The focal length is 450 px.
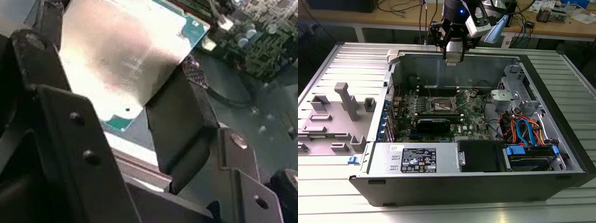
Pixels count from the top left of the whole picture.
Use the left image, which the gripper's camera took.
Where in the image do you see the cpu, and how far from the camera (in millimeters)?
(124,43), 144 millimeters

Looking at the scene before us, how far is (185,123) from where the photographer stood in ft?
0.457

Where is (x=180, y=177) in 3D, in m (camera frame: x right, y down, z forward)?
(0.008, 0.019, 0.132)

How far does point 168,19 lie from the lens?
14.6 cm

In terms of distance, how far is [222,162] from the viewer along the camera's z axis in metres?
0.116

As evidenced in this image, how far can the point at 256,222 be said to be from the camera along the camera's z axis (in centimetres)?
9.4

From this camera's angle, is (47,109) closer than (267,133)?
Yes

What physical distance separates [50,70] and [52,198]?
37 mm

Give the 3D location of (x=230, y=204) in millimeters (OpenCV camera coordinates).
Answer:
(17, 19, 99)

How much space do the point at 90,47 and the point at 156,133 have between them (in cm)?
3.6

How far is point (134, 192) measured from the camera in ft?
0.297

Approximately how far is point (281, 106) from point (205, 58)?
6.7 cm

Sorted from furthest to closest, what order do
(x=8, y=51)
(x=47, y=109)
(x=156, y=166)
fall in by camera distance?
(x=156, y=166) > (x=8, y=51) > (x=47, y=109)

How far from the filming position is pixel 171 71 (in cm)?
15.3

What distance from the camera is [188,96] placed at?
0.143 meters

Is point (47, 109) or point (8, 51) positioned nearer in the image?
point (47, 109)

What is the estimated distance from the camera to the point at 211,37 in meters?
0.330
